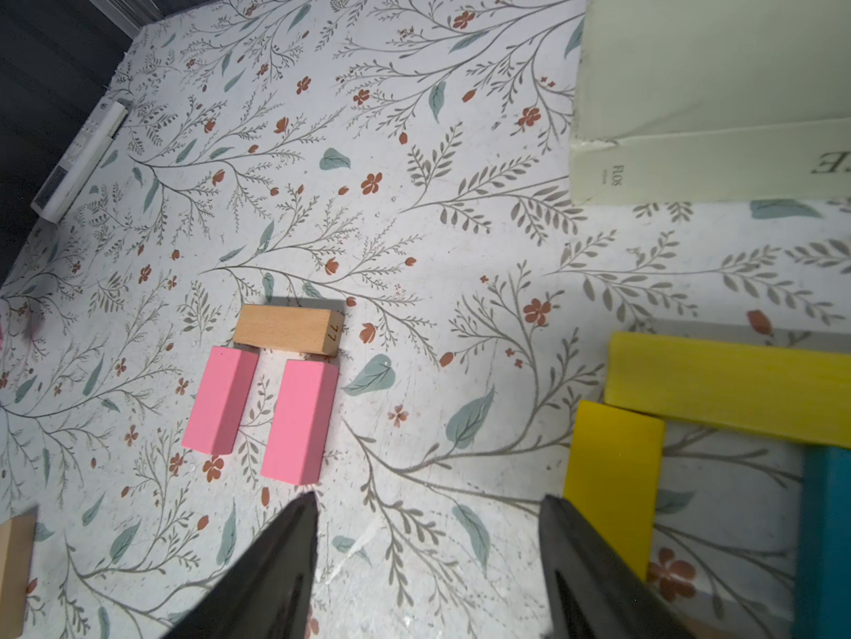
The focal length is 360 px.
Question: With y measured downward from the top of the image, whose center has the higher y number, the pale green book or the pink block at pixel (293, 456)?
Answer: The pink block

Question: If you tore the picture into two strips with a vertical tear separating the pale green book from the tan block at pixel (297, 329), which strip would the pale green book be on, the right or left strip?
Answer: Right

Question: If a pan meant to centre the pink block at pixel (293, 456) went the right way but far too far, which edge of the view would the pink block at pixel (293, 456) drift toward, left or right?
Answer: Right

Question: To bring the camera into contact with one of the tan block at pixel (297, 329) or the pale green book, which needs more travel?
Answer: The tan block

Question: To shift a zoomed-in viewing window from the pale green book over to the pink block at pixel (293, 456), would the window move right or left?
Answer: Left

Question: If someone accidentally deleted half the image and the tan block at pixel (297, 329) survived, which half went, left or right?
Answer: Right

